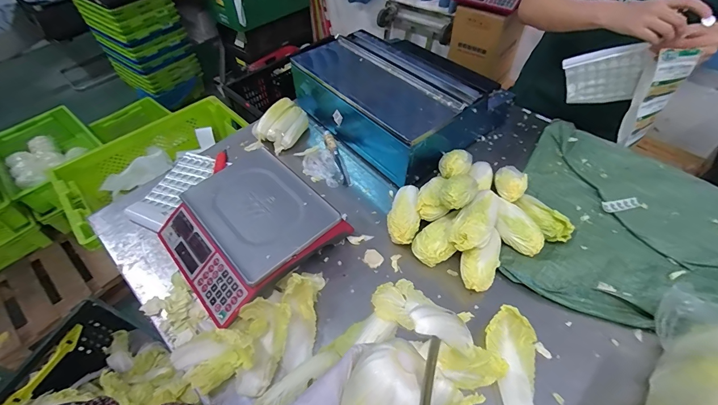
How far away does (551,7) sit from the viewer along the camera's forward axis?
841 mm

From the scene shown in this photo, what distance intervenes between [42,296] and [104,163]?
0.670 metres

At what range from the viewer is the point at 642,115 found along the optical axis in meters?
0.817

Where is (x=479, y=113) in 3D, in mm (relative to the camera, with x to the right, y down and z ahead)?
(312, -230, 878)

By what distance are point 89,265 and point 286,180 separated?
120.9 centimetres

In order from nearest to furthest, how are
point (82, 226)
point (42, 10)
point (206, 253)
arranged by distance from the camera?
point (206, 253), point (82, 226), point (42, 10)

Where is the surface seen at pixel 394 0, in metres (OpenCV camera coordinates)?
(0.198, -1.145, 1.902)

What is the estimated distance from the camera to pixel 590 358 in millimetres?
594

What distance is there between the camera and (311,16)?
2.233 metres

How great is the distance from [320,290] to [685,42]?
87.0 centimetres

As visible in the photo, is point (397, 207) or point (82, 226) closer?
point (397, 207)

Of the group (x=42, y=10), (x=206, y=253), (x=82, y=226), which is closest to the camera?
(x=206, y=253)

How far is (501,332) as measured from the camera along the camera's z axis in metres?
0.589

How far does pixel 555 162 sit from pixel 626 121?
0.197 m

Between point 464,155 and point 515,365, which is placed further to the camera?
point 464,155

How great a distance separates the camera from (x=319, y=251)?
72.8 centimetres

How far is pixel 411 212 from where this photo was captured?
0.720m

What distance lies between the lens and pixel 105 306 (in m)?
0.913

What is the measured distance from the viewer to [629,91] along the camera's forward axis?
82.8cm

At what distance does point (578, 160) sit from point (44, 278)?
1.990 meters

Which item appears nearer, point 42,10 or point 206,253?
point 206,253

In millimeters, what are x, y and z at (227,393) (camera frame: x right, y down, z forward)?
(-219, 318, 556)

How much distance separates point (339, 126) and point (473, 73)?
1.013m
